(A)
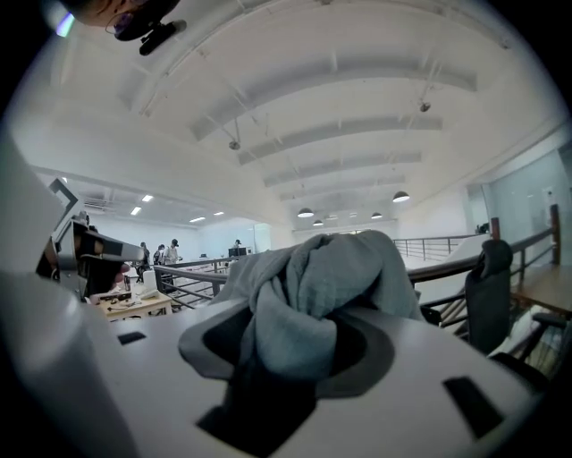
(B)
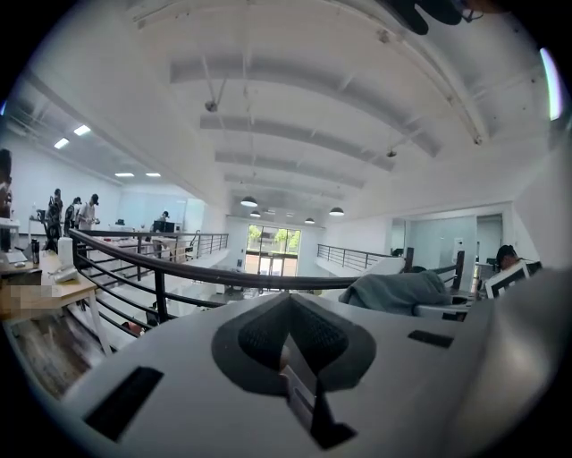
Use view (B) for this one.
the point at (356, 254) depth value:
5.10 m.
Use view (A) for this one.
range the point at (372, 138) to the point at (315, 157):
1.68 m.
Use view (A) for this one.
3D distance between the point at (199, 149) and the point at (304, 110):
2.28 m.
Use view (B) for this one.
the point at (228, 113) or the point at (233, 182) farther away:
The point at (233, 182).
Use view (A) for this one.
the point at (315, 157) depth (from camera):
3.69 m.
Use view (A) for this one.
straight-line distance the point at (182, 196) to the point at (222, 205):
1.02 m.
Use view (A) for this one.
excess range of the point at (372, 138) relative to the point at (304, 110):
0.64 m.
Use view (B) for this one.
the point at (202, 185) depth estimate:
3.67 m.
